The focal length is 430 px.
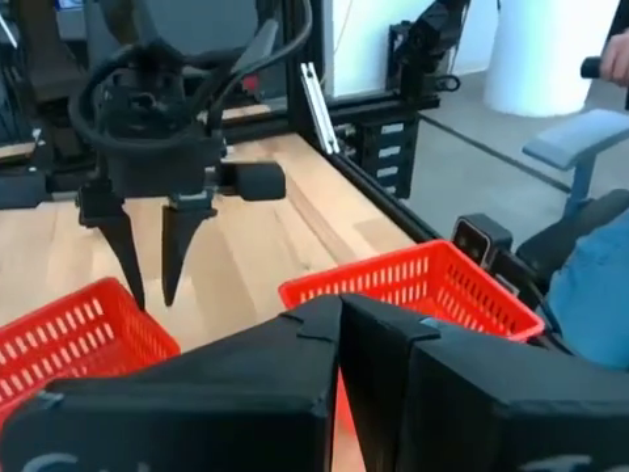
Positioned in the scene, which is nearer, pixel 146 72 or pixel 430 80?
pixel 146 72

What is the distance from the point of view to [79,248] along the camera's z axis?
48.1cm

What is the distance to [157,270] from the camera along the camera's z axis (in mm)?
445

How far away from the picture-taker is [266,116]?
0.802 meters

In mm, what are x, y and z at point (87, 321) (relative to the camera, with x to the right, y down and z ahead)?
(-185, 70, 336)

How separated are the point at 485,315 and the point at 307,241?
8.51 inches

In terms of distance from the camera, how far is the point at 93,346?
0.346 metres

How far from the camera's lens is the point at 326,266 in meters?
0.447

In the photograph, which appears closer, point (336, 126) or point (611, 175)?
point (336, 126)

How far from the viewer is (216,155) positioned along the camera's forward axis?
24.7 centimetres

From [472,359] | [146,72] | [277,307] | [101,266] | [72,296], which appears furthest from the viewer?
[101,266]

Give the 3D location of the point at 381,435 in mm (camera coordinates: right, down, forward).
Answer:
(12, 35, 75)

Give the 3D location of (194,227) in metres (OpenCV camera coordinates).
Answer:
(-0.087, -0.006, 0.304)

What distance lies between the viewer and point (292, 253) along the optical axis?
46.8cm

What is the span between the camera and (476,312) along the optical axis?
0.344 metres

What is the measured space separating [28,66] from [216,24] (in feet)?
1.443

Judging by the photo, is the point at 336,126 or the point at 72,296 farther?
the point at 336,126

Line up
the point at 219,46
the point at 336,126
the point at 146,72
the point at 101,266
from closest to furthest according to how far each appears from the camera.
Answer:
1. the point at 219,46
2. the point at 146,72
3. the point at 101,266
4. the point at 336,126

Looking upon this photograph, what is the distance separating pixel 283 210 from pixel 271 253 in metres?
0.093

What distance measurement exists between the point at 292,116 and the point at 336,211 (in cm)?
29.9

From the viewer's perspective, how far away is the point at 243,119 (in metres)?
0.789

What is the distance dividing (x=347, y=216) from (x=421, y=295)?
17.2 centimetres

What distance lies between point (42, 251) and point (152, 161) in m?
0.337
